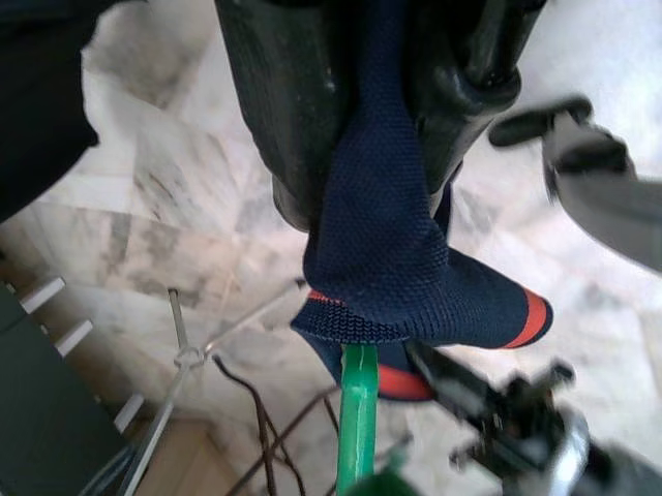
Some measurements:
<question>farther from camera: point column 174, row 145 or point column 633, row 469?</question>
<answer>Point column 174, row 145.</answer>
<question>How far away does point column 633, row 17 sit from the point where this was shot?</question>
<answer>720mm.</answer>
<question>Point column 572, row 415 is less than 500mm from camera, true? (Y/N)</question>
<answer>Y.</answer>
